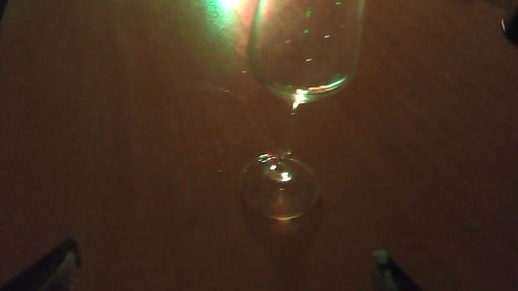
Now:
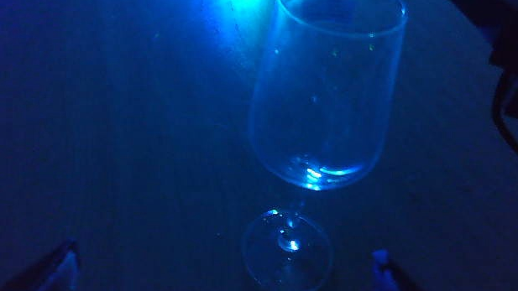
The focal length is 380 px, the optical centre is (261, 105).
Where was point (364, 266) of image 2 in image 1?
[346, 196]
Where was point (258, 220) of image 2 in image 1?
[253, 161]
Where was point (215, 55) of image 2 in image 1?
[216, 34]
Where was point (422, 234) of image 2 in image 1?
[398, 174]
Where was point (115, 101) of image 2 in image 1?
[126, 69]
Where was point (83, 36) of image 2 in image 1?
[95, 17]
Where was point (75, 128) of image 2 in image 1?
[91, 89]
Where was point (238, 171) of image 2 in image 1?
[237, 124]
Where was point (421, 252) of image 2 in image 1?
[396, 187]
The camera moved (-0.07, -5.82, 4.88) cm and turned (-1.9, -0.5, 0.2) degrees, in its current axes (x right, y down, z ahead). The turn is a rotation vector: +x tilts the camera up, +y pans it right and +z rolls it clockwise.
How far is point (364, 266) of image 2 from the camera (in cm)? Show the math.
Match in image 1: (346, 196)
Lens distortion: small
Without the rotation = (346, 196) rotated by (1.9, 0.5, -0.2) degrees = (349, 183)
Shift in y = 183 - 266 = -83 px
Pixels from centre = 183 - 105 = 78 px
Depth = (focal length * move down - pixels from centre * move ahead) / shift = (380 * (-5.82) - 78 * 4.88) / (-83) = (-2211.6 - 380.64) / (-83) = -2592.24 / (-83) = 31.2 cm
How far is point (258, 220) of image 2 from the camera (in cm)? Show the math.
Match in image 1: (253, 161)
Lens distortion: small
Without the rotation = (253, 161) rotated by (1.9, 0.5, -0.2) degrees = (257, 148)
Shift in y = 148 - 220 = -72 px
Pixels from centre = 148 - 105 = 43 px
Depth = (focal length * move down - pixels from centre * move ahead) / shift = (380 * (-5.82) - 43 * 4.88) / (-72) = (-2211.6 - 209.84) / (-72) = -2421.44 / (-72) = 33.6 cm
